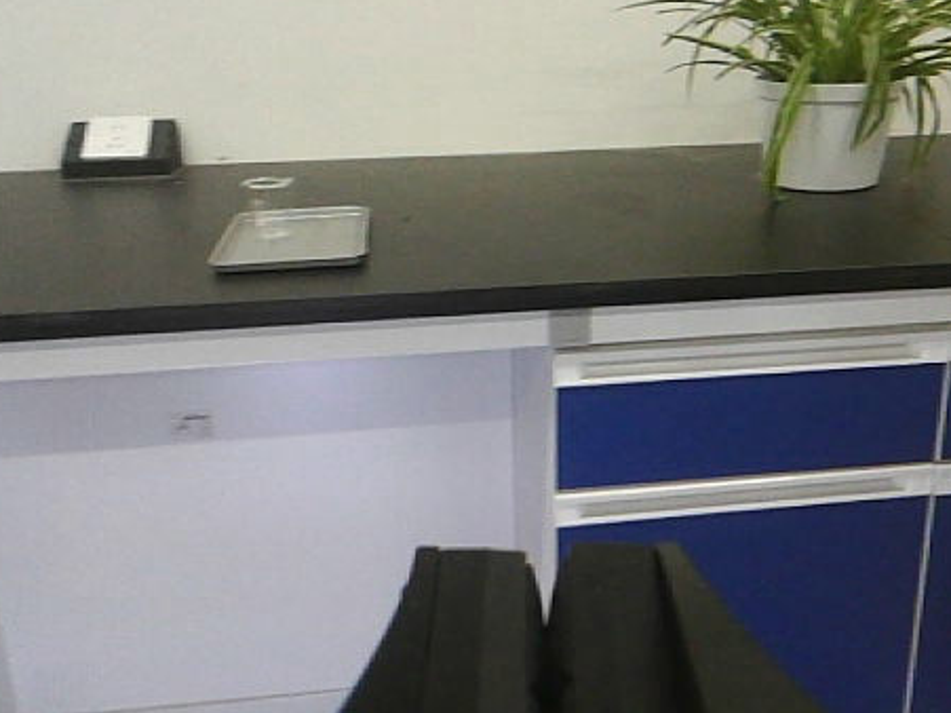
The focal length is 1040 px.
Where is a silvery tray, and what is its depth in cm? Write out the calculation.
Location: (277, 239)
Edges: (219, 243), (368, 233)
Apparent size = √((368 − 219)² + (243 − 233)²) = 149 px
Physical size ≈ 15.0 cm
Distance = focal length × physical size ÷ apparent size = 1040 × 15.0 ÷ 149 = 104.7 cm
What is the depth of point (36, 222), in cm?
121.4
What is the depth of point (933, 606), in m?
1.127
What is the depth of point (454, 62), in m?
1.583
